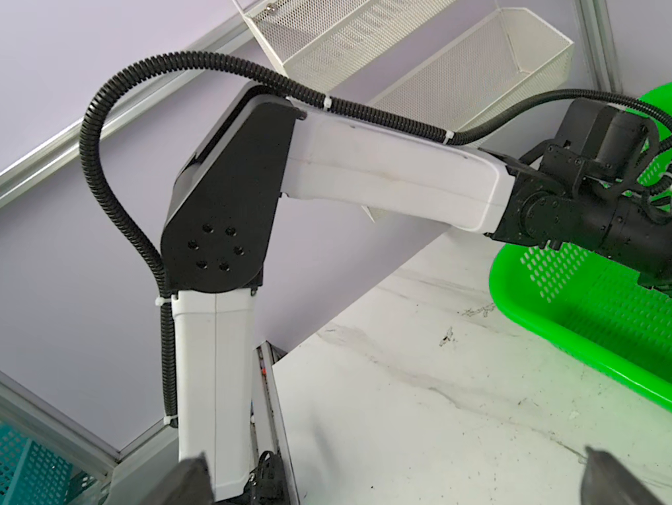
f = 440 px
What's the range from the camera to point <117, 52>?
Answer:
Approximately 542mm.
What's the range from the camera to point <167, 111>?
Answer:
Approximately 579mm.
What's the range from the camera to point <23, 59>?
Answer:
Approximately 527mm.
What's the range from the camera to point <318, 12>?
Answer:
Approximately 548mm.
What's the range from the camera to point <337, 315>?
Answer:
Approximately 714mm.
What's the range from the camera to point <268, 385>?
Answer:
Approximately 695mm.
